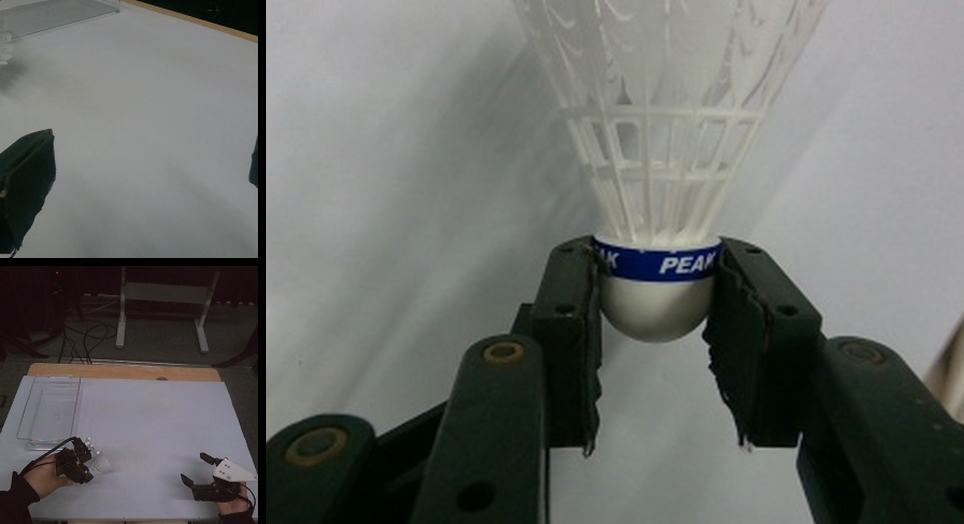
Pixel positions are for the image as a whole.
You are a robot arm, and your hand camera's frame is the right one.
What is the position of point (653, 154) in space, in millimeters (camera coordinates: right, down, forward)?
(6, -16, 72)

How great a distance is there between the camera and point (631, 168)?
72 mm

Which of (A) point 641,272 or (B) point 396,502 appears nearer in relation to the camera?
(B) point 396,502

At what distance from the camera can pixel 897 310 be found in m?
0.155

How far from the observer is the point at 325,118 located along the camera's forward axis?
0.433ft

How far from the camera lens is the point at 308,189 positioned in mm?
132

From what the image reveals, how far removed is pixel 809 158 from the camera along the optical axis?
150 mm

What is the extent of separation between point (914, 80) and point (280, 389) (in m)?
0.216

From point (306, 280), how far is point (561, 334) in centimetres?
10.3

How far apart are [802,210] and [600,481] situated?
0.345 feet

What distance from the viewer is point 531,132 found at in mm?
139

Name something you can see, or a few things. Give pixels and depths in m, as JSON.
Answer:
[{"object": "white plastic shuttlecock", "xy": [662, 165], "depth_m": 0.073}]

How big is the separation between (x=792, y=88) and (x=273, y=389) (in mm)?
178

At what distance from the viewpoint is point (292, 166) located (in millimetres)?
131

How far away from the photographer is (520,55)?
138 millimetres

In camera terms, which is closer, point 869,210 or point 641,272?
point 641,272

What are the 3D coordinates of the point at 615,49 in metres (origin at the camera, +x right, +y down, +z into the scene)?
(0.000, -0.028, 0.063)
